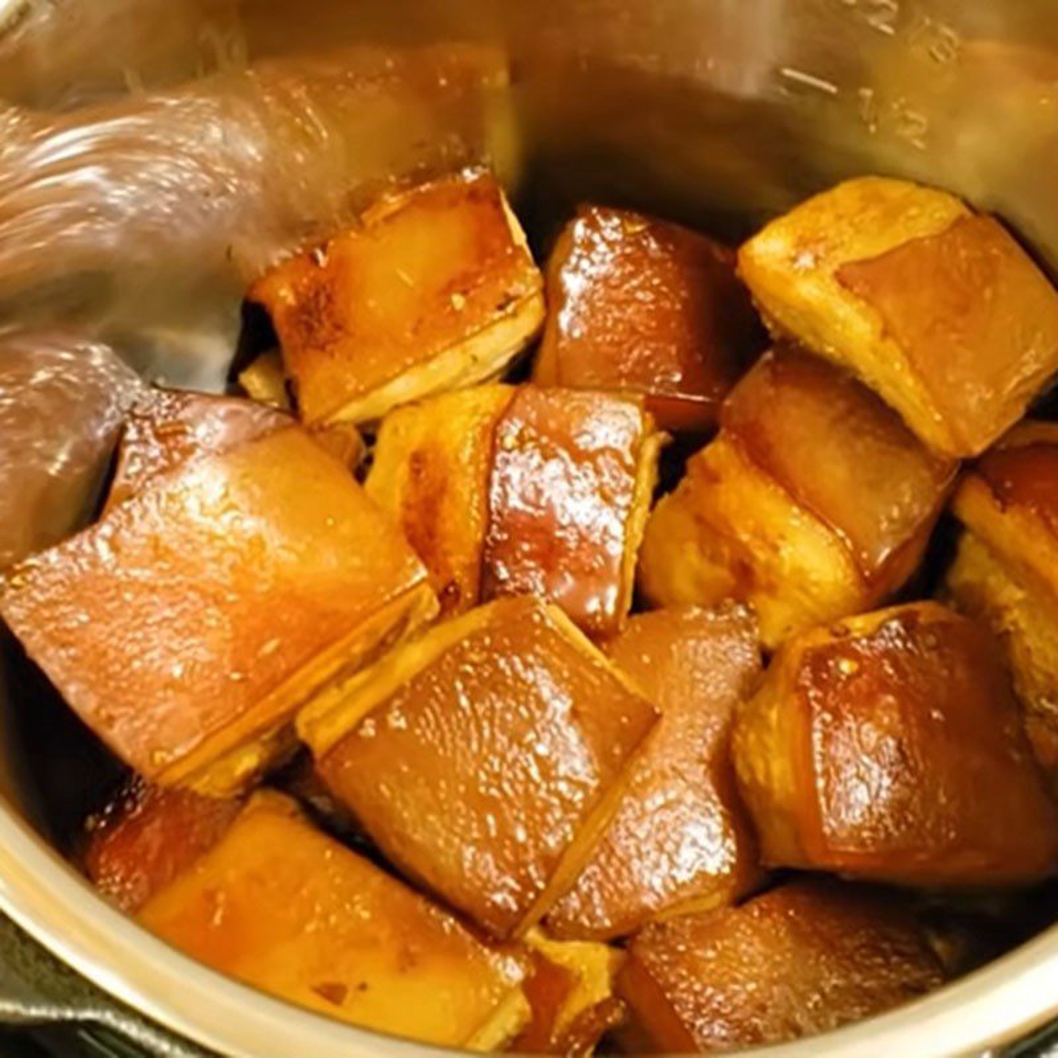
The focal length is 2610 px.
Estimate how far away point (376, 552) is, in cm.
43.9
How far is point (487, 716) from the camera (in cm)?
42.0
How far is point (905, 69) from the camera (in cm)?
48.2
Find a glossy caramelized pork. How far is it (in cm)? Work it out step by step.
Pixel: (336, 935)
Endpoints: (185, 872), (527, 1017)
Span in pixels = √((527 - 185)² + (1017 - 872)²) = 371 px
Actual span ≈ 5.8 cm
Distance = focal length × actual span / span in pixels = 2610 × 5.8 / 371 = 40.8 cm
